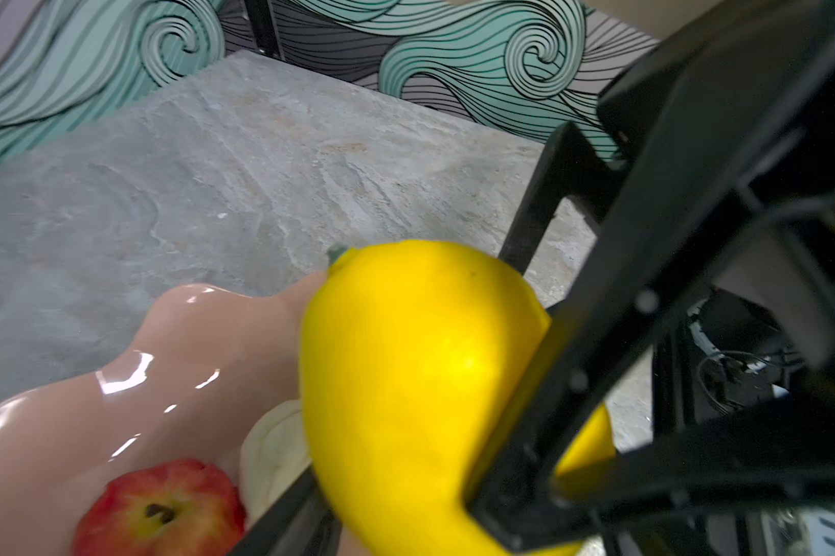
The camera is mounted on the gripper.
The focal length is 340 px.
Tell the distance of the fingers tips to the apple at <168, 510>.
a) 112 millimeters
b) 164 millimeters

b

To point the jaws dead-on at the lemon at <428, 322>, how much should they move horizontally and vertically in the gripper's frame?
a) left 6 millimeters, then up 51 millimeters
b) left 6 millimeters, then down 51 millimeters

a

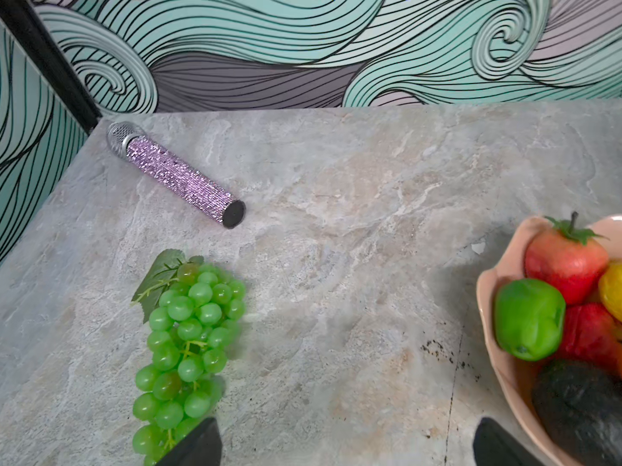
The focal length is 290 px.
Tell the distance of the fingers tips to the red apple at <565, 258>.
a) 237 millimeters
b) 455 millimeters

a

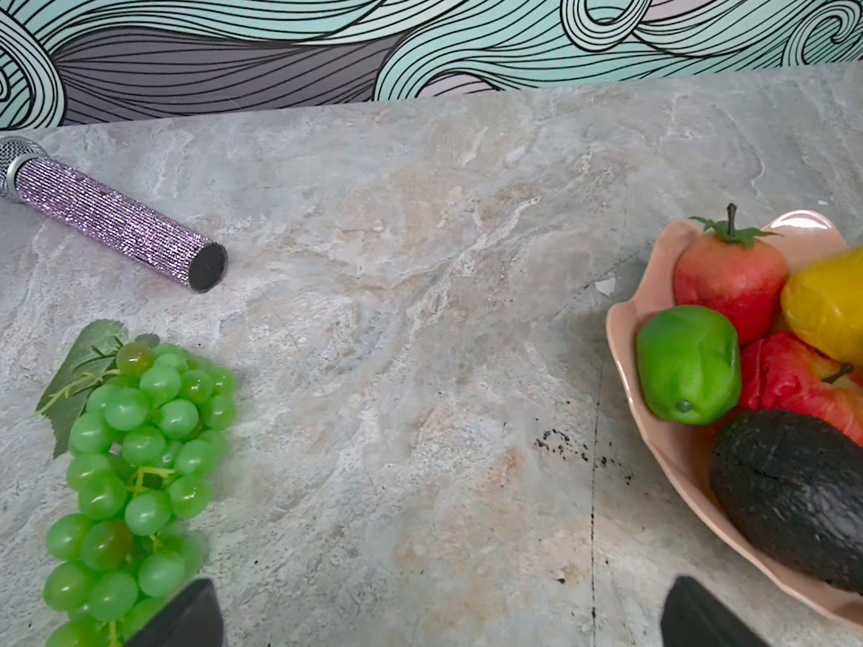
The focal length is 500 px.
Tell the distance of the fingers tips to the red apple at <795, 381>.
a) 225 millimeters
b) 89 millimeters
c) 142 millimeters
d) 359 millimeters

a

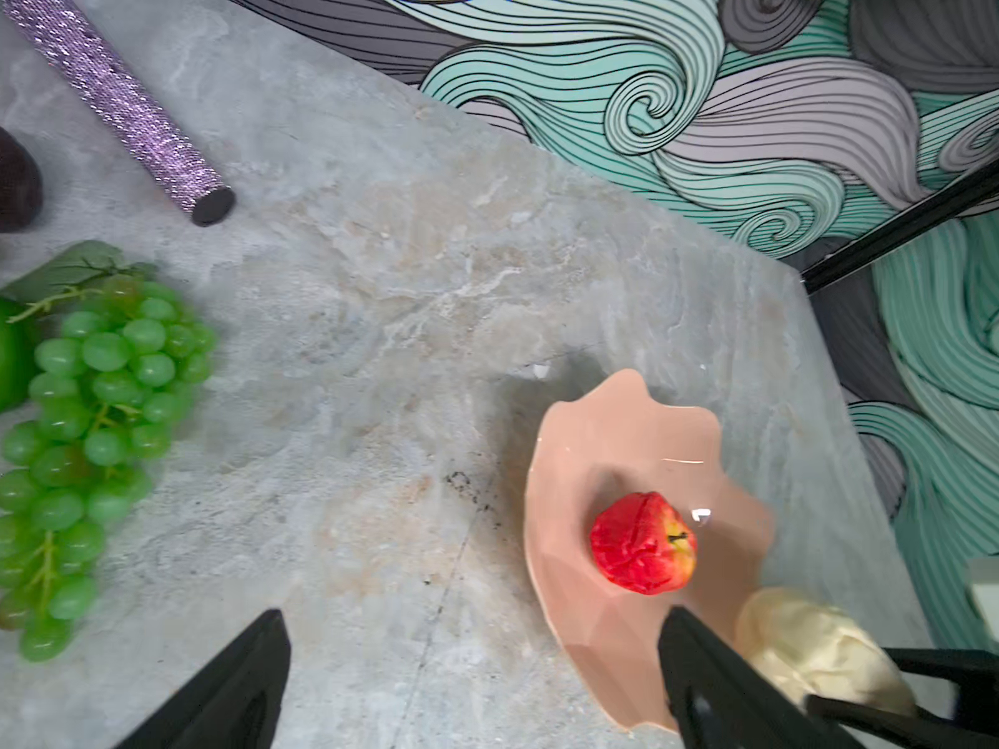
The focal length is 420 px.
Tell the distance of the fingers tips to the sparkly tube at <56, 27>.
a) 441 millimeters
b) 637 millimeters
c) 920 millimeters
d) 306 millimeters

a

